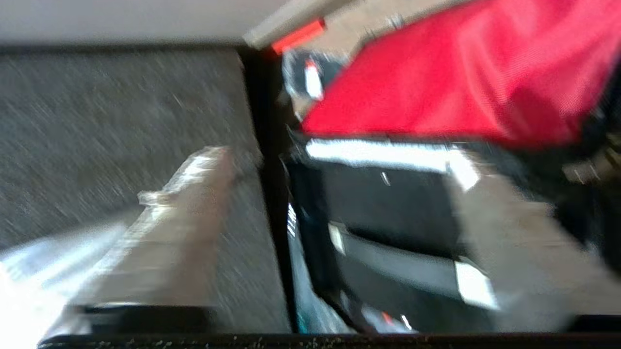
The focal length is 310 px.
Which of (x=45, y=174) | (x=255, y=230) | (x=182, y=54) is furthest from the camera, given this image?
(x=255, y=230)

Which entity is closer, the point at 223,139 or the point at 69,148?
the point at 69,148

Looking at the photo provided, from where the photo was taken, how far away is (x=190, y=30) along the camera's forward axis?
46.6 cm

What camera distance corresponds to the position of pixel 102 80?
0.478 m

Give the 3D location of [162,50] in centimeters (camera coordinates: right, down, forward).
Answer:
(-24.9, -21.1, 52.1)

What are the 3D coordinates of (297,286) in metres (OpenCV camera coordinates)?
(-0.031, 0.260, 0.730)

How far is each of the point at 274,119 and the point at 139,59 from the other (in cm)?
27.3

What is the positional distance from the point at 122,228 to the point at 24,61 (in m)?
0.281

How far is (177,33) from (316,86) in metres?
0.247

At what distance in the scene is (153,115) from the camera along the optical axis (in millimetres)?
517

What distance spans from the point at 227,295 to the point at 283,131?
36.6 centimetres

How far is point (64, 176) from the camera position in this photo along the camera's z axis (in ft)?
1.508

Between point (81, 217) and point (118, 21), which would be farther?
point (81, 217)

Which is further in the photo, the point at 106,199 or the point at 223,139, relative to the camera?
the point at 223,139

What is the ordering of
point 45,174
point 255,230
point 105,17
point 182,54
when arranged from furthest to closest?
point 255,230
point 182,54
point 45,174
point 105,17

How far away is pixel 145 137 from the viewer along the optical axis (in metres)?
0.513

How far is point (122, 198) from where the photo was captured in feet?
1.646

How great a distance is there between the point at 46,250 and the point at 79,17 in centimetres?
36.2

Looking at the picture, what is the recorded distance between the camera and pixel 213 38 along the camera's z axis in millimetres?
518

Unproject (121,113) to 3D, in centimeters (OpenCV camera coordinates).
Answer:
(-30.0, -9.8, 49.2)

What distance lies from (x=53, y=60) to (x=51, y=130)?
0.101 metres

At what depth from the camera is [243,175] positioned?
61.0 centimetres

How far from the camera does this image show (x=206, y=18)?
1.419ft
